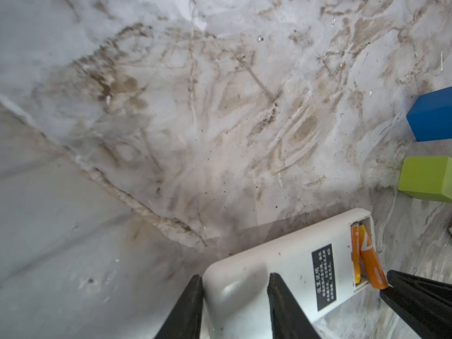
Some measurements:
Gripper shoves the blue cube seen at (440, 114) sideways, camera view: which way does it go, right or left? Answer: right
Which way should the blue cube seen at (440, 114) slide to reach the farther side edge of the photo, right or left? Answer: left
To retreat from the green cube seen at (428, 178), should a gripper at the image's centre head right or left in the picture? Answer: left
